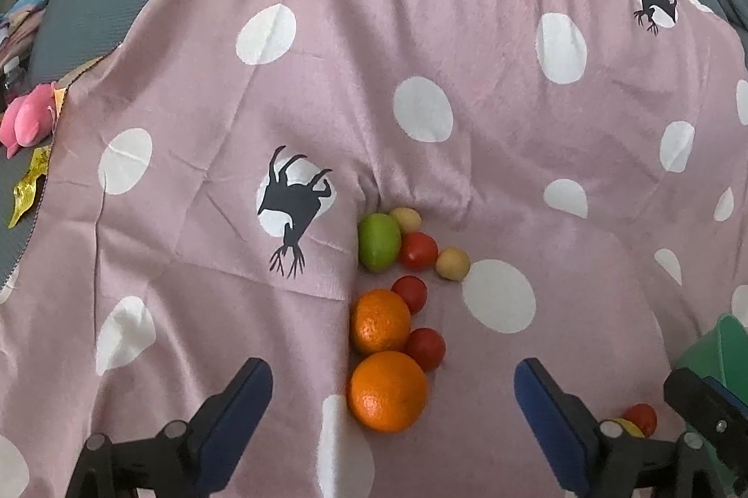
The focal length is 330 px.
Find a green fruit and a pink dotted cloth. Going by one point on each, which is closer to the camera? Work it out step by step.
Green fruit: pixel (378, 243), depth ~ 23.3 cm
Pink dotted cloth: pixel (450, 61), depth ~ 26.6 cm
Compare the depths: 23.3 < 26.6
Closer to the camera: green fruit
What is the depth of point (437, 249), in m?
0.251
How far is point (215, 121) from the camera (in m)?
0.247
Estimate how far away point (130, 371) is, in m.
0.150
